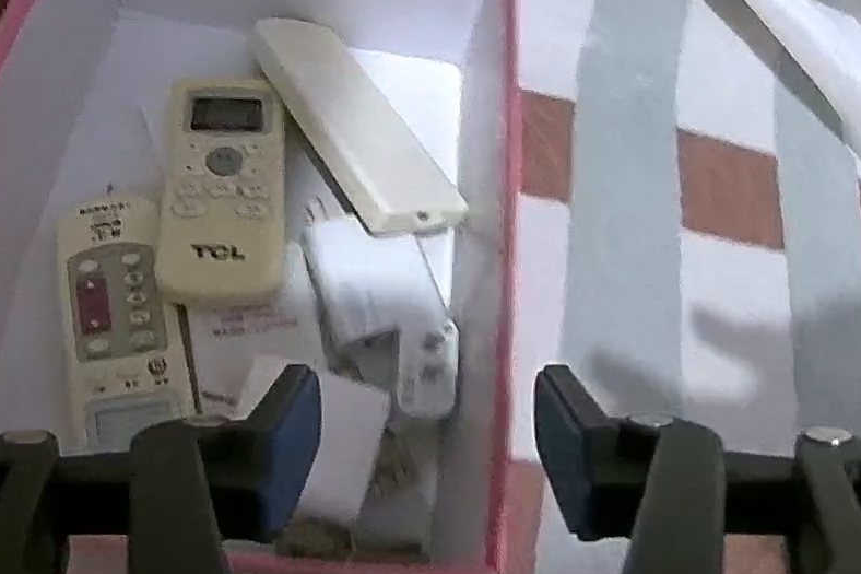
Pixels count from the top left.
[INFO] the cream TCL remote at pixel (223, 217) est. width (centimetres): 5.1
[INFO] farthest of the white charger block at pixel (356, 414) and the cream TCL remote at pixel (223, 217): cream TCL remote
